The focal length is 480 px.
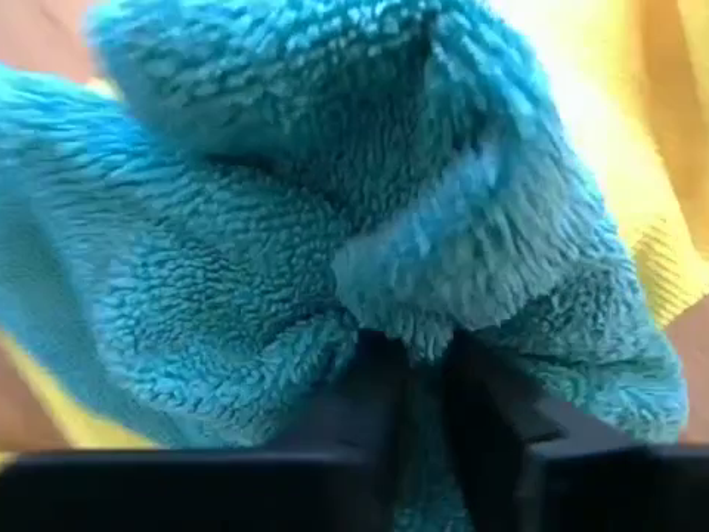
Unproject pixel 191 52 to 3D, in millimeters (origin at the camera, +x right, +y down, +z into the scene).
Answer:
(-25, -33, 75)

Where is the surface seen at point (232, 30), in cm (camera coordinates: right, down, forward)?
(-1.8, -3.6, 7.4)

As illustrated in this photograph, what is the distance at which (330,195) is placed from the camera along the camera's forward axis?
91mm

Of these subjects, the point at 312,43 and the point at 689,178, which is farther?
the point at 689,178

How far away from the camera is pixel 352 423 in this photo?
64 mm

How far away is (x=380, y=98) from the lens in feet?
0.27

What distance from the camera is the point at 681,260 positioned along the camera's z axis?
103mm

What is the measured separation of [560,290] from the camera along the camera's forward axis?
8.6cm

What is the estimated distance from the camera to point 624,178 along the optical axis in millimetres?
101

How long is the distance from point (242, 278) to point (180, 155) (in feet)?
0.08

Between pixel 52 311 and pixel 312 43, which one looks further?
pixel 52 311

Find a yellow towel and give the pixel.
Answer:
[703, 133]

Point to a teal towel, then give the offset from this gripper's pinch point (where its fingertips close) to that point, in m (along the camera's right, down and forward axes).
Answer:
(266, 253), offset (-0.032, -0.021, -0.018)

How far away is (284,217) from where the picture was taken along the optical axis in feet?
0.29

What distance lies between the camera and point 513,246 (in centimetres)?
7.8

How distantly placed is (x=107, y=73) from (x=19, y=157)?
27 millimetres

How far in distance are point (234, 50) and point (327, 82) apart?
0.049ft

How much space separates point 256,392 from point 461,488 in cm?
4.2

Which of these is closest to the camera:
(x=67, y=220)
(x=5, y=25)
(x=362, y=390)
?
(x=362, y=390)
